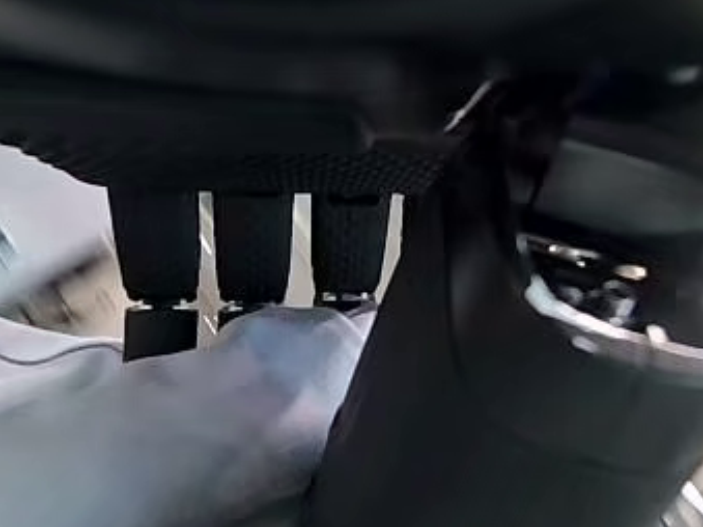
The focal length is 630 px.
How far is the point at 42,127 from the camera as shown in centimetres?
6.3

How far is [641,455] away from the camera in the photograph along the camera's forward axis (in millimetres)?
63

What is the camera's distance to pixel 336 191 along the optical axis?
0.324 ft

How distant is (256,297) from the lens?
13.3 cm

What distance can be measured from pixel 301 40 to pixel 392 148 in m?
0.029

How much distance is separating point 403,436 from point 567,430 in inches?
0.68

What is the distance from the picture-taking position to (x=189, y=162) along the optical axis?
93mm

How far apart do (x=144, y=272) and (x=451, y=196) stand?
0.089 meters

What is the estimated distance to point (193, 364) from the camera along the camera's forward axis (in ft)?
0.341

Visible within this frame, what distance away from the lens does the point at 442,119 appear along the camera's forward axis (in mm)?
62

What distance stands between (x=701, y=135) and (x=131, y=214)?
10.0 centimetres

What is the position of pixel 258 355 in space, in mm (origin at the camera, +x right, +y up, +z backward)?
(-16, -16, -105)

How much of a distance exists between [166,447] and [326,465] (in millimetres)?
25

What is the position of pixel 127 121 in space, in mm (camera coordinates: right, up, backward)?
(-22, 14, -62)

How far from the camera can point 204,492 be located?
0.285ft

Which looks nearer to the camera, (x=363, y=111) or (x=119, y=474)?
(x=363, y=111)

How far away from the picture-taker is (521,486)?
0.066 m

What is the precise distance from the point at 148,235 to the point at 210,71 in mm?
80

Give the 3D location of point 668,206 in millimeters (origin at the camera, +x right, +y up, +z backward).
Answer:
(29, 5, -61)

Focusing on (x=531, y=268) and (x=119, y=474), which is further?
(x=119, y=474)
